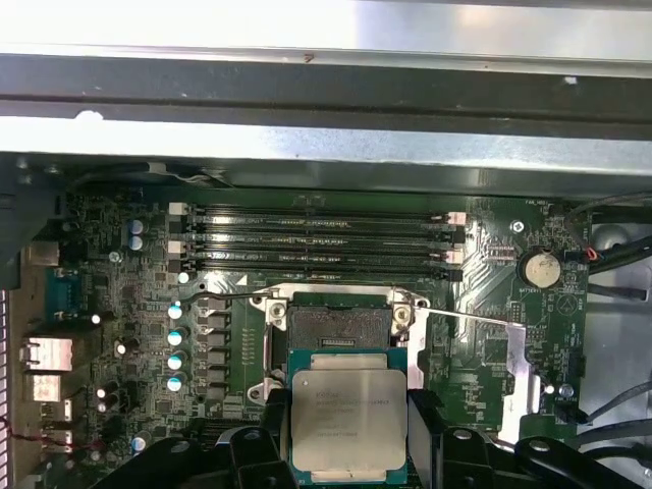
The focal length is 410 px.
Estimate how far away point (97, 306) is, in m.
0.233
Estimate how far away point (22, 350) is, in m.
0.204
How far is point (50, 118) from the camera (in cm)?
7.9
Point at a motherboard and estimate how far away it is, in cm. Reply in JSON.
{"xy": [188, 295], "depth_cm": 23.3}
